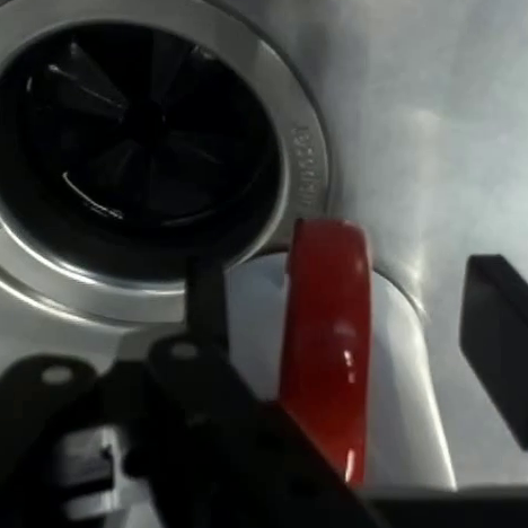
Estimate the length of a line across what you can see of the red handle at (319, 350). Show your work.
Actual size ≈ 1.6 cm
Endpoints: (283, 349), (369, 353)
Apparent size = √((369 - 283)² + (353 - 349)²) = 86 px
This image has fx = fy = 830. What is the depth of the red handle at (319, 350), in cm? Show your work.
Distance = focal length · actual size / apparent size = 830 · 1.6 / 86 = 15.4 cm
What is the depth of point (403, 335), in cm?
22.0
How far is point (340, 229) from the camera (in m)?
0.172
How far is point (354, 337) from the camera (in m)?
0.152
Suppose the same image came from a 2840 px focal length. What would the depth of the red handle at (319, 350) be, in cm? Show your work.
Distance = focal length · actual size / apparent size = 2840 · 1.6 / 86 = 52.8 cm
